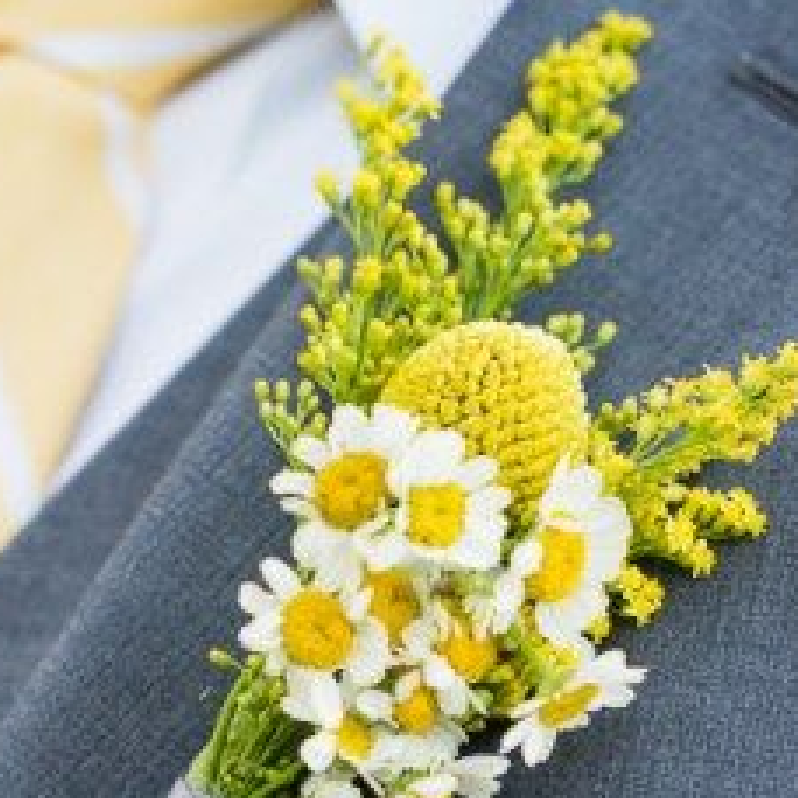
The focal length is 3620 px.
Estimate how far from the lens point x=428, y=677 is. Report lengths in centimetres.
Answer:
The camera is 41.7cm from point x=428, y=677.
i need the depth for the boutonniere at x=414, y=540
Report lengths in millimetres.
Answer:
Approximately 412mm.
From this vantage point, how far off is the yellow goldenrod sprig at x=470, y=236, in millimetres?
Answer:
Maybe 435mm.
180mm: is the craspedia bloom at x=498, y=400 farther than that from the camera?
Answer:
yes
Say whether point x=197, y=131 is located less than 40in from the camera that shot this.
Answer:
yes
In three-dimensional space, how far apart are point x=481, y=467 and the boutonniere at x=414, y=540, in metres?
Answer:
About 0.011m.
